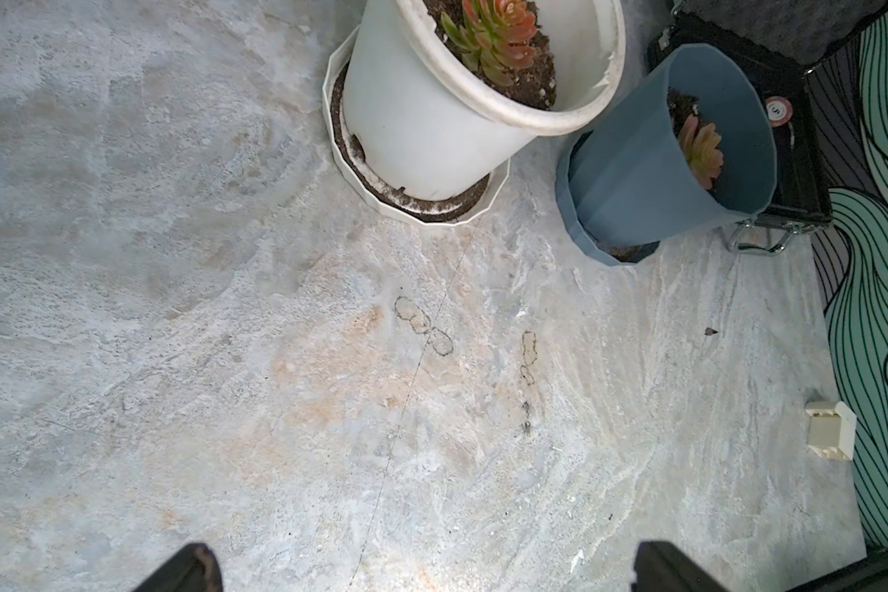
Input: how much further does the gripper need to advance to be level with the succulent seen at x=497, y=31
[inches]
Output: Approx. 9.9 in.
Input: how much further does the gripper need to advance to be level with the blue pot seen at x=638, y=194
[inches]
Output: Approx. 11.8 in.
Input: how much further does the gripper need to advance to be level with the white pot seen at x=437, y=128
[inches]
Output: Approx. 8.5 in.
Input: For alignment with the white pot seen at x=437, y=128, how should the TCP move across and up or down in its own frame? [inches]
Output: You'd move 0.2 in right and 2.6 in up.
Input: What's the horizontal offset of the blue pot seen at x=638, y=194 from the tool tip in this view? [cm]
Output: My estimate is 17.5 cm right.
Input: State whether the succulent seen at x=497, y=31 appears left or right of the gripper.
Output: The succulent seen at x=497, y=31? right.
